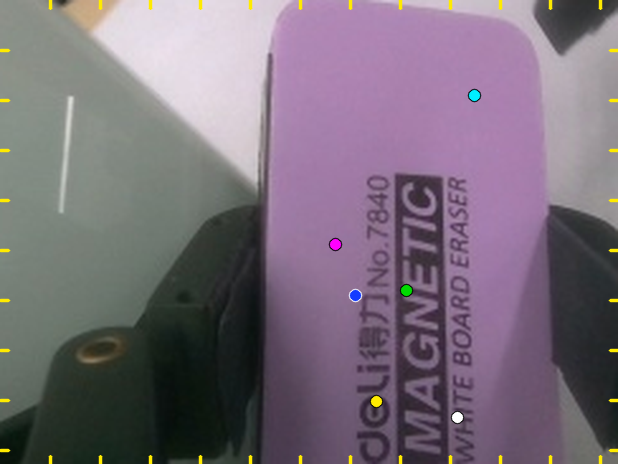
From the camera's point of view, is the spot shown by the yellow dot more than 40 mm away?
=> yes
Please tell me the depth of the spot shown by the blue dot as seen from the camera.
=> approximately 78 mm
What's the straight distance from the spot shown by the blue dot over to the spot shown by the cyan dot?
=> approximately 37 mm
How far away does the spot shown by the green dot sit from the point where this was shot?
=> approximately 79 mm
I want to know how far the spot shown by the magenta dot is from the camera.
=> approximately 79 mm
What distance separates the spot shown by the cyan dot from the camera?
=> approximately 85 mm
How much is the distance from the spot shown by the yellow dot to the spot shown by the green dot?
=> approximately 16 mm
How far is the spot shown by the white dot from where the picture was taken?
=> approximately 79 mm
